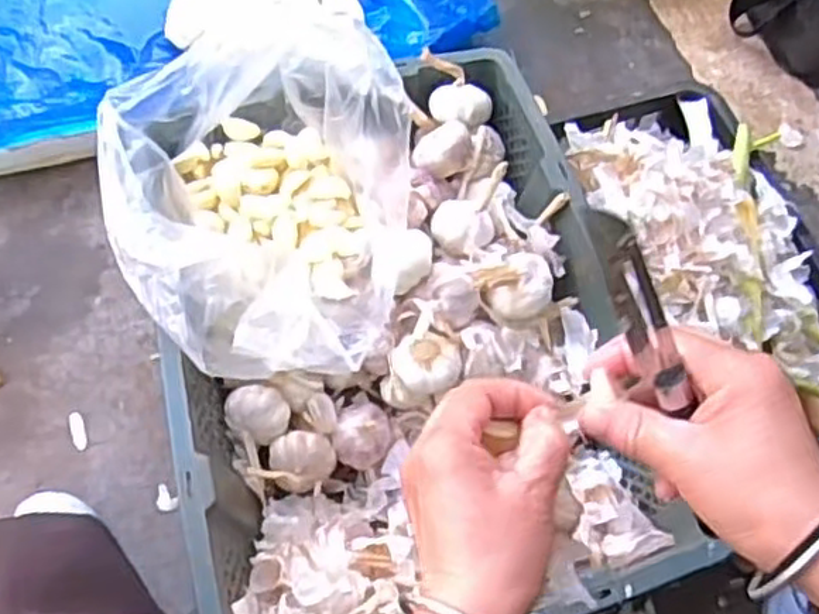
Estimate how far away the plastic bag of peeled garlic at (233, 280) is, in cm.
65.2
